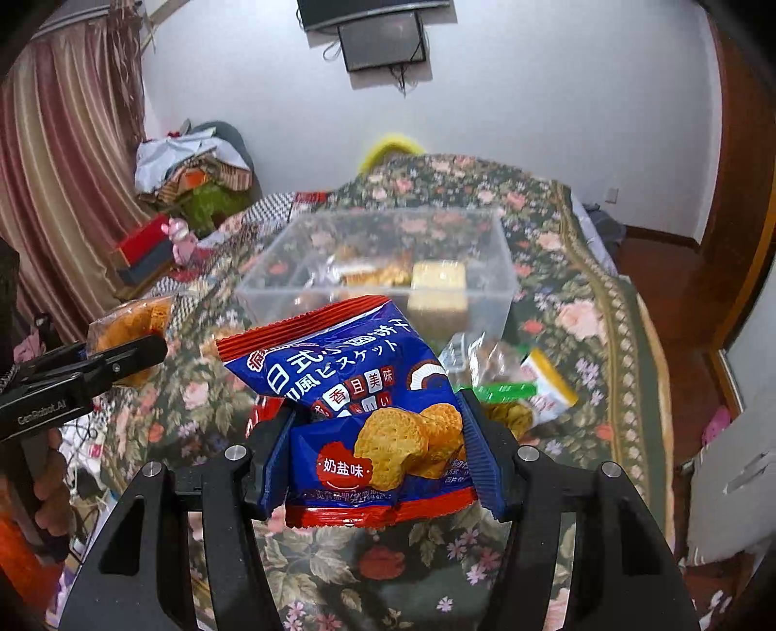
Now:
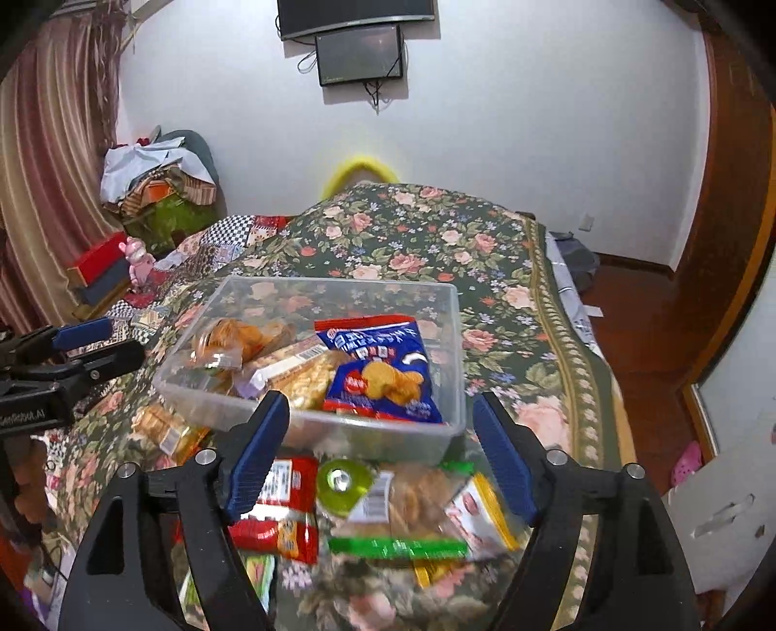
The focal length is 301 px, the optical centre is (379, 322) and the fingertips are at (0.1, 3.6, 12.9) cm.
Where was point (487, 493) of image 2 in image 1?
[544, 364]
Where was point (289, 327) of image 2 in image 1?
[355, 250]
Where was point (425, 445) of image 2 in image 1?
[487, 312]
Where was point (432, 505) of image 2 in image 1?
[502, 363]
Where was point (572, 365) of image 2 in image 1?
[601, 281]
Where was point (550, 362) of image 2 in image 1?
[582, 279]
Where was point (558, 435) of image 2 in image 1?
[595, 327]
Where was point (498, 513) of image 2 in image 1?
[556, 378]
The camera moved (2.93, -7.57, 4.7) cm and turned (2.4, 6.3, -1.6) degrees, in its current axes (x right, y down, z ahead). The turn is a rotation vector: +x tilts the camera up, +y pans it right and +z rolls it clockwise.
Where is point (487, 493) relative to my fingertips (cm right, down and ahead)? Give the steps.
Same point in image 1: (544, 364)
Lens distortion: too large to triangulate
Depth by eye ~ 17.8 cm
Right of the camera ~ 7.7 cm
Down from the camera ~ 12.1 cm
From the fingertips = (right, down, depth) - fingertips = (7.7, 12.1, 17.8) - (0.1, 3.6, 12.9) = (7.6, 8.5, 4.9) cm
Would the fingertips close on that exact spot? no
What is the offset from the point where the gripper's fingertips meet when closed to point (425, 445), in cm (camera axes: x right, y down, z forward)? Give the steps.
Same point in image 1: (487, 312)
Lens distortion: too large to triangulate
Depth by eye ~ 19.7 cm
Right of the camera ~ 3.2 cm
Down from the camera ~ 8.6 cm
From the fingertips = (right, down, depth) - fingertips = (3.2, 8.6, 19.7) - (0.1, 3.6, 12.9) = (3.1, 5.0, 6.8) cm
Would the fingertips close on that exact spot? no
